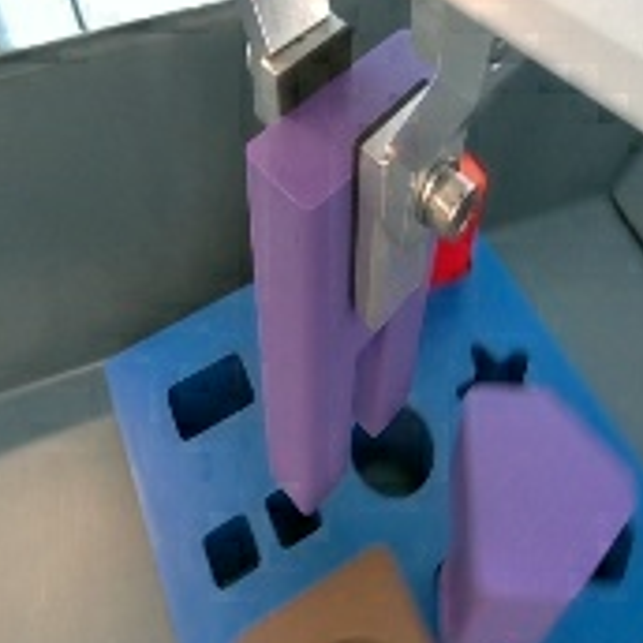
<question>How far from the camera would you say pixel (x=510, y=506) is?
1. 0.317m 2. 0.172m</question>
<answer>2</answer>
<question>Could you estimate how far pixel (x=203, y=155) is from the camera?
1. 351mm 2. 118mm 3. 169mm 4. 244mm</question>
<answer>1</answer>
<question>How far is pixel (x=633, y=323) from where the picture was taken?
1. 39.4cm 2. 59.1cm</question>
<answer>1</answer>
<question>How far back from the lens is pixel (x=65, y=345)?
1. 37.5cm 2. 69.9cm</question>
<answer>1</answer>
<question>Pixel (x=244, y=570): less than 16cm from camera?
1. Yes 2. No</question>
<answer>2</answer>
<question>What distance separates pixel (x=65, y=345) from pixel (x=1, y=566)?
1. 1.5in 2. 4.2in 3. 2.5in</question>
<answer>2</answer>
